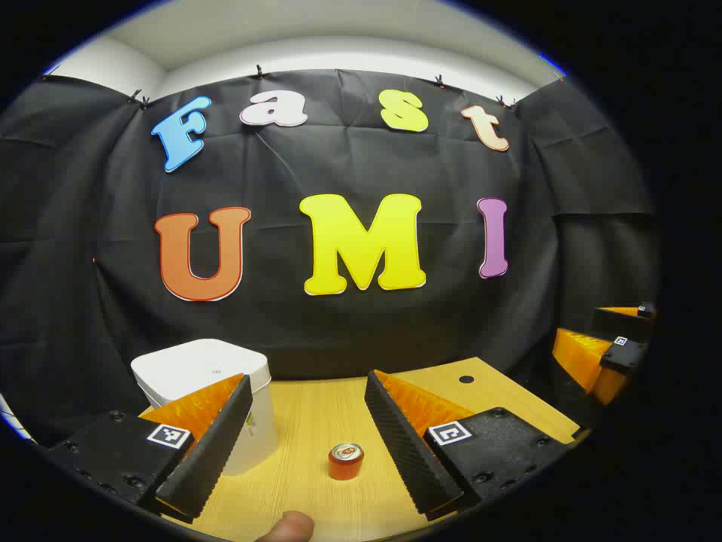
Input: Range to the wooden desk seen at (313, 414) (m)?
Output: About 0.510 m
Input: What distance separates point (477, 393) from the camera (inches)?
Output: About 22.4 in
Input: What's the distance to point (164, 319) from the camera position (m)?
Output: About 0.507 m
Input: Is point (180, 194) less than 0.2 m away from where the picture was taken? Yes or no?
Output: No
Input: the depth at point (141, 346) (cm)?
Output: About 50.2 cm
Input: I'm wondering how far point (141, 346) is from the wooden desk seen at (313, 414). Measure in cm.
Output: About 61.2 cm
